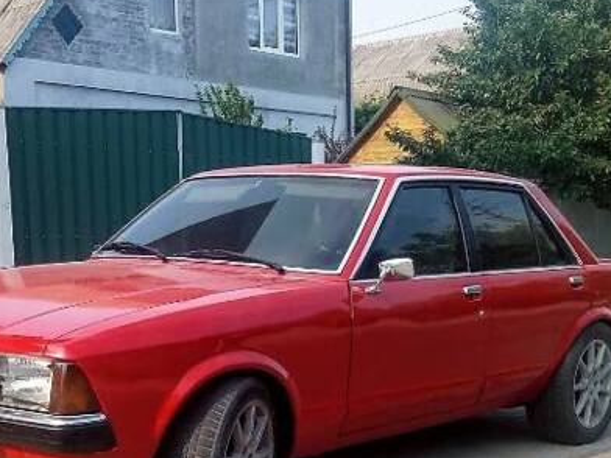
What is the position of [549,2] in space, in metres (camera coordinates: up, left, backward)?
(3.25, -3.49, -14.19)

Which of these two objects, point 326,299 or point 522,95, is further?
point 522,95

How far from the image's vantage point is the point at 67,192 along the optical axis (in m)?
8.59

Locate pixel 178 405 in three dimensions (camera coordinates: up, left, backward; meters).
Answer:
(-0.65, 0.47, -3.58)

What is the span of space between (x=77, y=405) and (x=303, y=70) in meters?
15.4

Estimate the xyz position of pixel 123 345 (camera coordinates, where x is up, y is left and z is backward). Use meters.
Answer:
(-0.41, 0.64, -3.43)

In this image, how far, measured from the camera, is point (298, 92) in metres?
18.2

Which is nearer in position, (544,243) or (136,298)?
(136,298)

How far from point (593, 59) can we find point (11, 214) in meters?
8.45

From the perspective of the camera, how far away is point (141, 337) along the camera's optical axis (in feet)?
11.4

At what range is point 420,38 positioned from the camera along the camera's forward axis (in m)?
41.7

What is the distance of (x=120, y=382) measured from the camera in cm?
341

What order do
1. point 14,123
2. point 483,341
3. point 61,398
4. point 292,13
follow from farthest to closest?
point 292,13, point 14,123, point 483,341, point 61,398

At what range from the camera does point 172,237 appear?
16.6 feet

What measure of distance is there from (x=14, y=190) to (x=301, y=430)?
4804 mm

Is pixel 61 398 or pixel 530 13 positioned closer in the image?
pixel 61 398

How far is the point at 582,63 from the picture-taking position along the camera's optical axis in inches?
523

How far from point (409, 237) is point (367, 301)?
2.02ft

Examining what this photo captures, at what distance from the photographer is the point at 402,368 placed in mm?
4600

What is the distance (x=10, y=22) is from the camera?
13.3 m

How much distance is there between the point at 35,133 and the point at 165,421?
5.34m

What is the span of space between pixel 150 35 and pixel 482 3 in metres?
5.07

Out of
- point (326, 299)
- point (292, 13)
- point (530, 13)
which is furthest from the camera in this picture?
point (292, 13)
